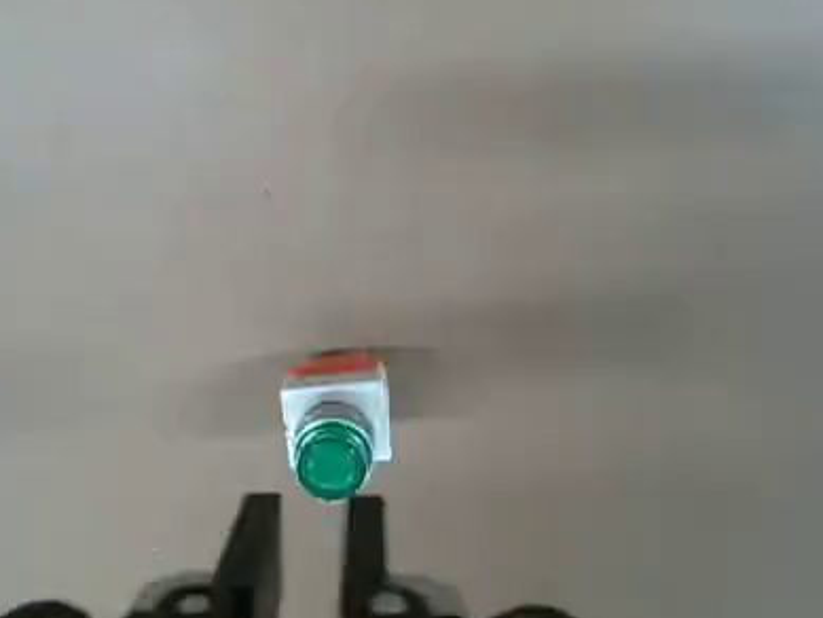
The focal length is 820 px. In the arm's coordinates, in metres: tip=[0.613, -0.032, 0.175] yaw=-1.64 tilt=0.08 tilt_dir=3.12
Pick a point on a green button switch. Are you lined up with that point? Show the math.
Green button switch: pixel (335, 426)
Going straight down, the gripper lands at: (343, 310)
Gap right in the image ≈ -0.001 m
Gap up in the image ≈ -0.021 m
Image right, in the arm's axes = (cos(yaw), sin(yaw)) = (cos(-1.64), sin(-1.64)) = (-0.069, -0.998)
Image up, in the arm's axes = (-sin(yaw), cos(yaw)) = (0.998, -0.069)
Move = gap right · image right + gap up · image up = -0.001 · (-0.069, -0.998) + (-0.021) · (0.998, -0.069) = (-0.021, 0.002) m
Target = tip + move = (0.613, -0.032) + (-0.021, 0.002) = (0.592, -0.030) m
Distance to move = √((-0.021)² + 0.002²) = 0.021 m
Lined up (within 0.02 m)? 0.021 ≥ 0.02, so no
